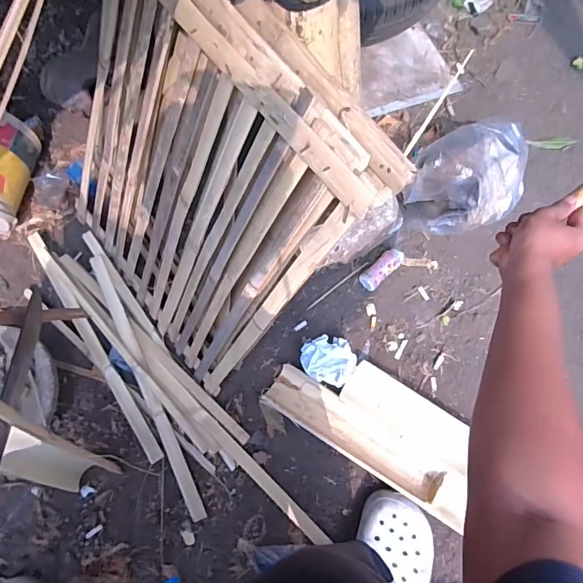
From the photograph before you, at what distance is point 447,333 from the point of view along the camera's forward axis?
0.754 meters

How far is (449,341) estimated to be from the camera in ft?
2.464

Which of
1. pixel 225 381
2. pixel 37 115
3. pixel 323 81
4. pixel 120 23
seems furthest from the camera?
pixel 37 115

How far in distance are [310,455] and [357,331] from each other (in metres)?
0.226

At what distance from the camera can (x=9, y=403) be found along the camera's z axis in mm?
470

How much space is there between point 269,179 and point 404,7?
23.16 inches

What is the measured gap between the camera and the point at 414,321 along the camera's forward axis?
76.3 cm

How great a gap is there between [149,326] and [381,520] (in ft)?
1.661

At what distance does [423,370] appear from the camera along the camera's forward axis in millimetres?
742

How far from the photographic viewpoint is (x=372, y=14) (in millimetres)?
810

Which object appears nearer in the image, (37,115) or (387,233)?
(387,233)

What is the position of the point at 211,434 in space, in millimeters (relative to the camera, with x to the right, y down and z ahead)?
(-133, 241, 727)

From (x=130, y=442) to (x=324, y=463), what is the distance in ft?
1.099

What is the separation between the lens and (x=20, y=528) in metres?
0.716

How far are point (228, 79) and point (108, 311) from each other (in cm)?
50.1

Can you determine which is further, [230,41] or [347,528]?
[347,528]

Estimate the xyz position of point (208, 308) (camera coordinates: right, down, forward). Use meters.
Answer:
(-0.124, 0.026, 0.659)

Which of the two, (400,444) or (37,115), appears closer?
(400,444)

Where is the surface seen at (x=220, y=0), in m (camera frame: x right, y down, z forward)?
(-0.077, -0.319, 0.481)

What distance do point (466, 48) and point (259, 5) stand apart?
66.1cm

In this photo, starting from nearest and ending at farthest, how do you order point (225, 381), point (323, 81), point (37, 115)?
1. point (323, 81)
2. point (225, 381)
3. point (37, 115)

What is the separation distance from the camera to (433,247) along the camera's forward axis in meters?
0.813

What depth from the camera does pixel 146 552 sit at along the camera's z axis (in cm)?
68.7
